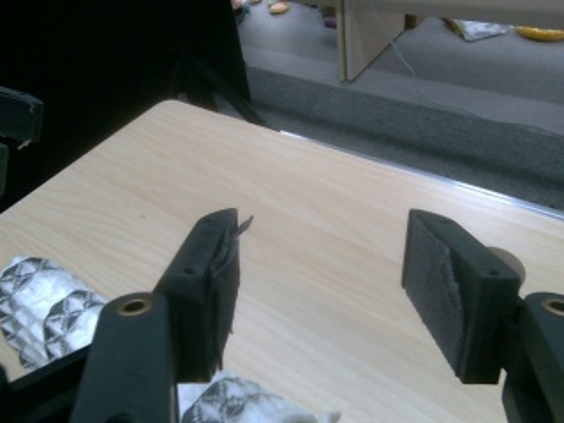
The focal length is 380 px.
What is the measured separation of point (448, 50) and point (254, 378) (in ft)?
6.336

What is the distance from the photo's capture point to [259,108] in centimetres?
174.8

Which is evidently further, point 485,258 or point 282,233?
point 282,233

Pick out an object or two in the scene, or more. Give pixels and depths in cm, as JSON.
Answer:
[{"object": "cloth", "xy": [46, 309], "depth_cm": 14.5}]

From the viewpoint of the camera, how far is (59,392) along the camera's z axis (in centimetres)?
6.2

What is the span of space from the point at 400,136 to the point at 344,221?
45.53 inches

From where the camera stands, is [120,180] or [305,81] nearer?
[120,180]

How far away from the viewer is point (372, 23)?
5.531ft

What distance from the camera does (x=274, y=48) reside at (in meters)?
2.100

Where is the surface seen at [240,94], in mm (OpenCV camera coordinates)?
(-162, -458, 1500)

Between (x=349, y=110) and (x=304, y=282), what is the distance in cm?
137.5

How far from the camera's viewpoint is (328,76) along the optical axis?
181.0cm

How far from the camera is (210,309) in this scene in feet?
0.239

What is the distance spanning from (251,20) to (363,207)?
2.345m

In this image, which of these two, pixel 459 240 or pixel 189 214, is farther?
pixel 189 214

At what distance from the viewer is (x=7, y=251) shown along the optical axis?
18.05 inches

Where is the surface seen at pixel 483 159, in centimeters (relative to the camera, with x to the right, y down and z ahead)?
(69.6, -18.0, 130.9)

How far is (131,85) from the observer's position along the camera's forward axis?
136.7 cm
